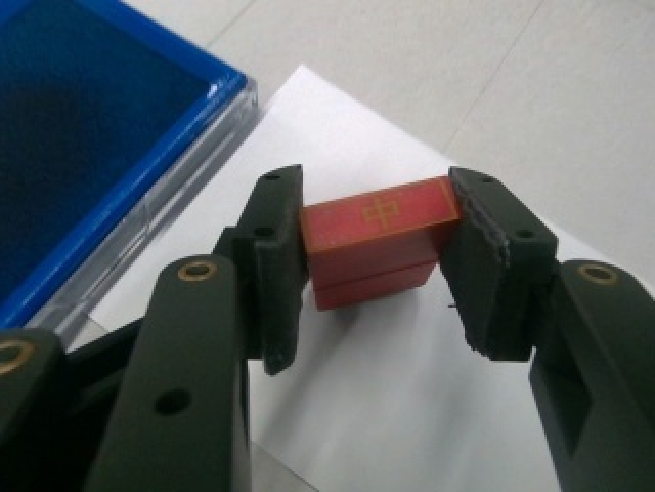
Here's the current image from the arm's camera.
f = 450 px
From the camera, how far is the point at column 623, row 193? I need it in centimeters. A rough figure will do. The point at column 623, row 193 sits 15 centimeters from the camera.
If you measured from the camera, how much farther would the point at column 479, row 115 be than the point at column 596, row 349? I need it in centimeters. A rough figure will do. Taking the point at column 596, row 349 as the reference, the point at column 479, row 115 is farther away by 10 centimeters.
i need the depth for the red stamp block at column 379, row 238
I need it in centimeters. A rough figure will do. The estimated depth of the red stamp block at column 379, row 238 from the camera is 8 centimeters.
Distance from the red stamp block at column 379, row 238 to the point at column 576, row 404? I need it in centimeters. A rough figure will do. The 3D distance between the point at column 576, row 404 and the red stamp block at column 379, row 238 comes to 4 centimeters.
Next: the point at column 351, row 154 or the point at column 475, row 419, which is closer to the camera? From the camera's viewpoint, the closer of the point at column 351, row 154 and the point at column 475, row 419 is the point at column 475, row 419.
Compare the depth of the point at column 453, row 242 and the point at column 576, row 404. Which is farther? Between the point at column 453, row 242 and the point at column 576, row 404, the object deeper in the scene is the point at column 453, row 242.
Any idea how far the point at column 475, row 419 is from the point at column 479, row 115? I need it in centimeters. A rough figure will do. The point at column 479, row 115 lies at a distance from the point at column 475, row 419 of about 10 centimeters.
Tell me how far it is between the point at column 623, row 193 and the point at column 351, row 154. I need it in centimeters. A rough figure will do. Straight-line distance, the point at column 623, row 193 to the point at column 351, row 154: 10 centimeters.
